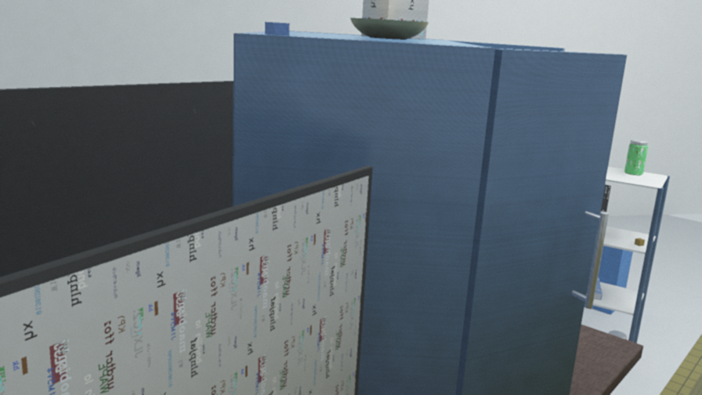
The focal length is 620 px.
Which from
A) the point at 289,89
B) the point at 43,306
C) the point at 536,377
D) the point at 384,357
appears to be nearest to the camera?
the point at 43,306

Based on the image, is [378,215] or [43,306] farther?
[378,215]

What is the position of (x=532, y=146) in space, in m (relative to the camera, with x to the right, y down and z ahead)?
(0.234, -0.066, 0.803)

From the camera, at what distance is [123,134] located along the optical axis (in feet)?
4.012

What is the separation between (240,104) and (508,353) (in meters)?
0.508

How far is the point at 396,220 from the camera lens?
801 mm

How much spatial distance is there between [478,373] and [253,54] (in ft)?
1.722

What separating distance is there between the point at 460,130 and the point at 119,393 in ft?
1.633

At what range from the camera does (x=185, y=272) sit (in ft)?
1.541

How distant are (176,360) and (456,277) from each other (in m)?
0.438

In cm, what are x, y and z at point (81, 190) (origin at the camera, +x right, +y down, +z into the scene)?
(-51.1, -1.3, 118.2)

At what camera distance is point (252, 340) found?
559 mm

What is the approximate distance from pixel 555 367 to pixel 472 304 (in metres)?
0.223

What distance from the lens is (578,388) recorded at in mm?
1081

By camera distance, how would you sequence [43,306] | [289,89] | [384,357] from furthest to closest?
[384,357] > [289,89] > [43,306]

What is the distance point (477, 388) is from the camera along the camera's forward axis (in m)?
0.875

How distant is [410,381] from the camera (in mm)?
863

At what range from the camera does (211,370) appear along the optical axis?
517 mm

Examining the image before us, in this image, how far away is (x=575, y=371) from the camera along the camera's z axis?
113.4 centimetres

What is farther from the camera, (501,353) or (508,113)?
(501,353)

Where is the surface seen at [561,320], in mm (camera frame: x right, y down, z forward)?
(312, 183, 924)

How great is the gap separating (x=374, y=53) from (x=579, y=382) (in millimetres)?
719

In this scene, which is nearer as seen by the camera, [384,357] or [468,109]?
[468,109]
